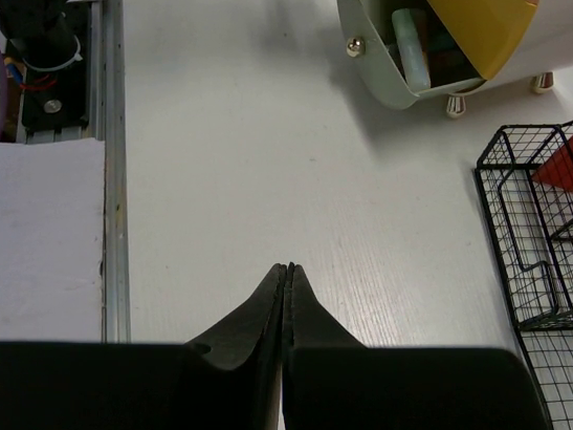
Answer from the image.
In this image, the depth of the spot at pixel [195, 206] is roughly 43.6 centimeters.
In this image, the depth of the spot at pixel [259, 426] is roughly 6.0 centimeters.
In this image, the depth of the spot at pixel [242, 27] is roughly 55.7 centimeters.
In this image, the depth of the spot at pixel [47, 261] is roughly 40.6 centimeters.
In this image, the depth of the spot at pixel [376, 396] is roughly 3.1 centimeters.
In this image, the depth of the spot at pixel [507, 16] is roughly 34.0 centimeters.
